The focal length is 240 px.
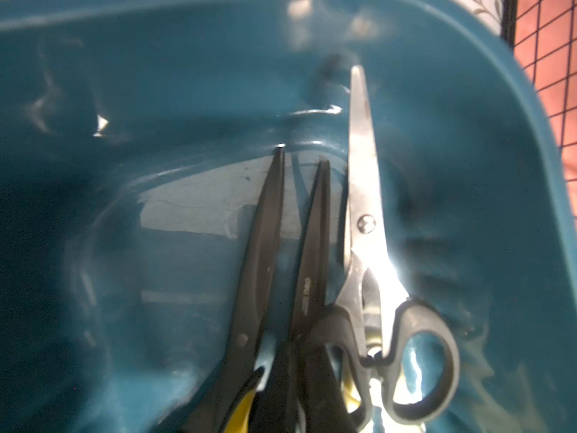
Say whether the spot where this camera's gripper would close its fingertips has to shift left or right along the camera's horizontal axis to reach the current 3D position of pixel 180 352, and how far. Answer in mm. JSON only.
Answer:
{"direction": "left", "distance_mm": 49}

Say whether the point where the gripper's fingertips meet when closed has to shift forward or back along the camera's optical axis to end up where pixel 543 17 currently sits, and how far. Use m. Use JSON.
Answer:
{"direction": "forward", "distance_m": 0.018}

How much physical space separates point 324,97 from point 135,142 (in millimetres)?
65

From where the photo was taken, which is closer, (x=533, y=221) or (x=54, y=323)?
(x=533, y=221)

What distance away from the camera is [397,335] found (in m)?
0.087

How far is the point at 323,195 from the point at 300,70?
0.144 ft

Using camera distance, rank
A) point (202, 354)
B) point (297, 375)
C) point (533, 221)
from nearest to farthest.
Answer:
point (533, 221) < point (297, 375) < point (202, 354)

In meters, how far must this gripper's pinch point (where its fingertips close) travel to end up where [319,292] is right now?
0.024

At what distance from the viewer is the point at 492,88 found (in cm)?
5.8

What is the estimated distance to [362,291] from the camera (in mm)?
91

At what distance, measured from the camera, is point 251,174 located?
0.345ft

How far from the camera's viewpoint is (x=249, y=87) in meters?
0.074

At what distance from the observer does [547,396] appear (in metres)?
0.066

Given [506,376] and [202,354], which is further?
[202,354]

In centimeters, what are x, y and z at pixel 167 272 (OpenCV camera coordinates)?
(-5.0, 2.2, 10.3)

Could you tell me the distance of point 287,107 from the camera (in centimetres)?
8.6

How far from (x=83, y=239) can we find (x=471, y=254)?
0.459 ft

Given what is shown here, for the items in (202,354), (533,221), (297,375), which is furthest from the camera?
(202,354)

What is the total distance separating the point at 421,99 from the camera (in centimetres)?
7.0

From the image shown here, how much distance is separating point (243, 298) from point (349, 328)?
4.2 centimetres

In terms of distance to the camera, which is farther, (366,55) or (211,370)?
(211,370)

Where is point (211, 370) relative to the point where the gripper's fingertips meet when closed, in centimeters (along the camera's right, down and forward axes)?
(-3.6, 1.1, 0.9)

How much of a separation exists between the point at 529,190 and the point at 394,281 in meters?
0.046

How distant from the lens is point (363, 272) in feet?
0.294

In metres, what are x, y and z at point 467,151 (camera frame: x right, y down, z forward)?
(0.052, -0.018, 0.068)

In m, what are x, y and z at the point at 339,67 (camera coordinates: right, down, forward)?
(0.015, -0.041, 0.070)

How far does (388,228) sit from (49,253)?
0.131 metres
